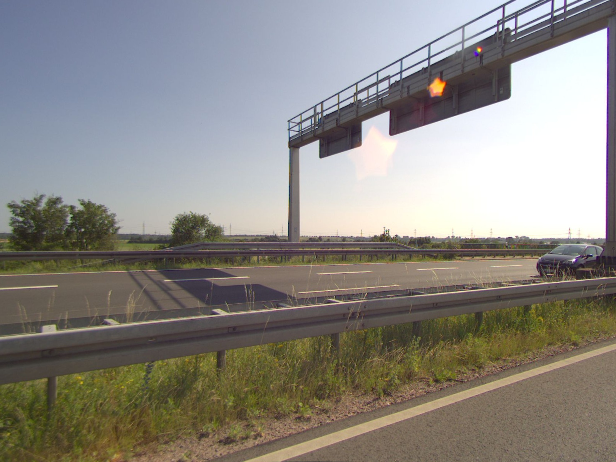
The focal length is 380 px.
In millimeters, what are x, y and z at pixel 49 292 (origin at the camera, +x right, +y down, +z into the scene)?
(-6587, 1496, 9791)

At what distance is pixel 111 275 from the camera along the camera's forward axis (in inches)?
526

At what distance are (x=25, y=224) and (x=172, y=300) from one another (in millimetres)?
16357

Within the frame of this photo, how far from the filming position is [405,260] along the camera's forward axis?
2244 centimetres

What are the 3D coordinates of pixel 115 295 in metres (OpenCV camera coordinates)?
(-4.85, 1.55, 9.64)

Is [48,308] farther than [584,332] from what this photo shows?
Yes

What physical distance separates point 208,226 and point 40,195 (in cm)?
889

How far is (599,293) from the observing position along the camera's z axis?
775cm

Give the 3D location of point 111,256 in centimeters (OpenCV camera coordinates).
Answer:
(-808, 100, 1572)

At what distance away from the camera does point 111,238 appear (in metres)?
19.4

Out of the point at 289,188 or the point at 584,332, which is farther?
the point at 289,188

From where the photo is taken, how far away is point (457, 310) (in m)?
4.90

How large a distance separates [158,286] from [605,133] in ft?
39.7

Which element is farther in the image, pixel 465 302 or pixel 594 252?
pixel 594 252

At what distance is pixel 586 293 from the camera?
676 cm

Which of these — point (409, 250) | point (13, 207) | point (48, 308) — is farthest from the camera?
point (409, 250)

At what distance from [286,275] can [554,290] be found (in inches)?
373

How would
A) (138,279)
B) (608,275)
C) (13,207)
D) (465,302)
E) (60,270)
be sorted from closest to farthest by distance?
(465,302), (608,275), (138,279), (60,270), (13,207)

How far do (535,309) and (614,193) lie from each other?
4251 millimetres

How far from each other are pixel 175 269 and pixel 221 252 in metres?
3.11

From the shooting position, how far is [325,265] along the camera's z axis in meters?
18.5

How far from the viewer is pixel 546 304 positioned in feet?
20.9

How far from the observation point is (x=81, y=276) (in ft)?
42.2
